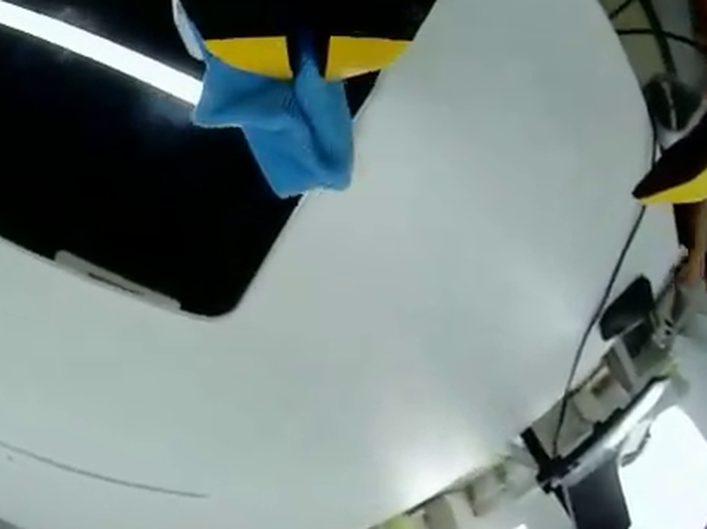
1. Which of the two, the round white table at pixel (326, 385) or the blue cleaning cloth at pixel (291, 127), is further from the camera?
The round white table
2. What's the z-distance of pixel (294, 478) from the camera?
35.3 cm
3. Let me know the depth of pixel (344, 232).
18.3 cm
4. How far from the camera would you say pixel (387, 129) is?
15.7 cm
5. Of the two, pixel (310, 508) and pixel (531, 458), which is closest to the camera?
Pixel (310, 508)
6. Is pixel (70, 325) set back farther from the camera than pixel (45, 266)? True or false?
True
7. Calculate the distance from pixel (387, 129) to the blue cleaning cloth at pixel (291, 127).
6.2 cm
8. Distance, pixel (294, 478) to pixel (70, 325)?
29.7 cm
